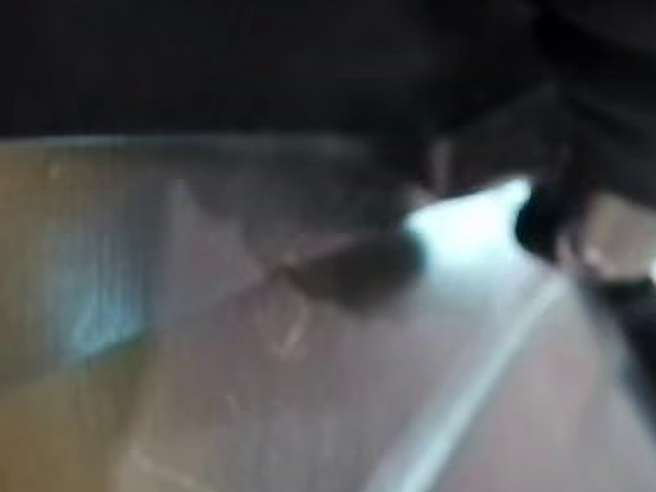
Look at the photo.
I'd like the distance from the camera to pixel (311, 235). Give it in mm.
97 millimeters.
How far away does pixel (58, 232) sit from the point where this was shot in mm?
66 millimeters.
Need depth of pixel (283, 322) from the camera. Give it in mm.
87 millimeters.
is pixel (438, 374) more distant from the lens than pixel (122, 24)
Return a boolean.
True
How far from the camera would you say pixel (131, 38) is in mm?
63 millimeters.
what depth is pixel (252, 415) at
Give it in mm.
75 millimeters.
how far is it pixel (311, 235) to pixel (252, 415)
Give it in mm.
35 millimeters.
How far apart are pixel (58, 232) and pixel (283, 322) in real space, point to point in mm?
37 millimeters.
